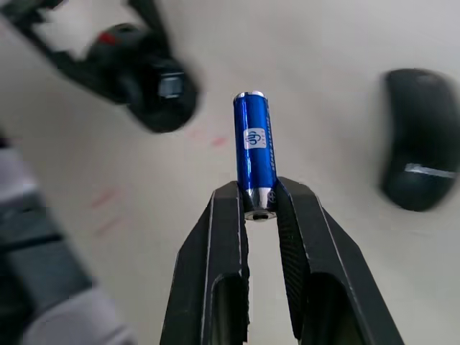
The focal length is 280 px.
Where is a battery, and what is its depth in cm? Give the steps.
Location: (256, 167)
Opposite edges: (236, 157), (274, 154)
Apparent span = sqrt((274 - 236)**2 + (157 - 154)**2) = 38 px
Real span ~ 1.3 cm
Depth = focal length * real span / apparent span = 280 * 1.3 / 38 = 9.6 cm
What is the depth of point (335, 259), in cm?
6.1
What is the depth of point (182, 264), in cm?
6.3
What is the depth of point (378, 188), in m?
0.21
